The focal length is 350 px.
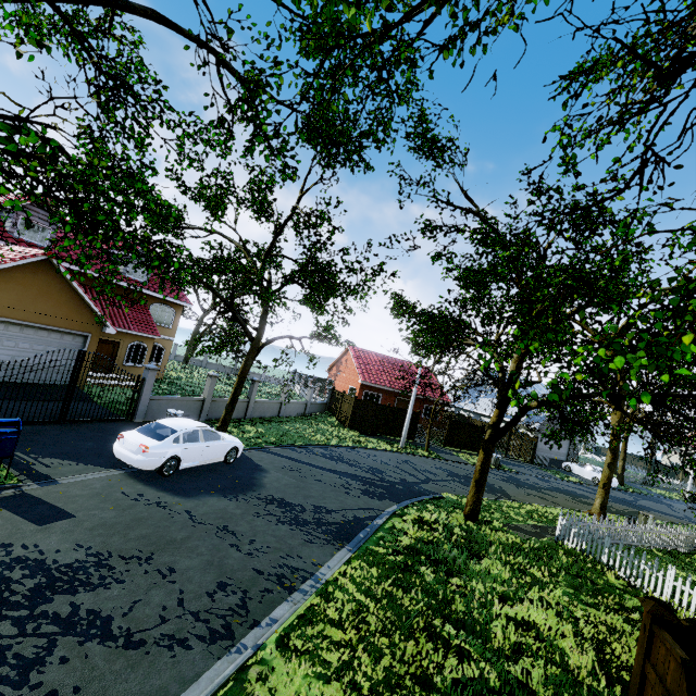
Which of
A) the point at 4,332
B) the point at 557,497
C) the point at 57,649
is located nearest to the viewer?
the point at 57,649

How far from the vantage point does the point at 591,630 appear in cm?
792

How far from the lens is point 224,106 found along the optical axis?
819 centimetres

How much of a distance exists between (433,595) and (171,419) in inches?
374

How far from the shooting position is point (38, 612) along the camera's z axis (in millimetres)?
5066

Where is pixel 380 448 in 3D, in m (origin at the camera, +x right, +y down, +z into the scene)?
(2.13, 6.67, 23.08)

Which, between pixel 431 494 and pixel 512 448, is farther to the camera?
pixel 512 448

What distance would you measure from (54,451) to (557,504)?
2379cm

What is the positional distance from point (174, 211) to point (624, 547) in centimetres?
1972

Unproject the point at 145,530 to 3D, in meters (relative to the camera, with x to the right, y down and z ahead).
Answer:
(-4.49, 4.03, 7.70)

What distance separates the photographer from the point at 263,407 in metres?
23.4

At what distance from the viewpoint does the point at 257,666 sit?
201 inches

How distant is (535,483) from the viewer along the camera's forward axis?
24781 mm

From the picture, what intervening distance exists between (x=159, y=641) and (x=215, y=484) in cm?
610

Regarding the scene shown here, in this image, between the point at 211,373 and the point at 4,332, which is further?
the point at 211,373

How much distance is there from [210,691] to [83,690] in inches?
58.5

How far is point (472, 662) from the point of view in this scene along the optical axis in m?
5.95

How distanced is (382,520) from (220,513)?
204 inches

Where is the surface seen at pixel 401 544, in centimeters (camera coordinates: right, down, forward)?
(152, 554, 983)

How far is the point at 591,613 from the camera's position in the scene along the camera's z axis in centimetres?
841

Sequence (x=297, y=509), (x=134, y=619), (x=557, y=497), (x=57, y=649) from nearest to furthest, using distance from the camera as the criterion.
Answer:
(x=57, y=649)
(x=134, y=619)
(x=297, y=509)
(x=557, y=497)

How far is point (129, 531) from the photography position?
7523 millimetres
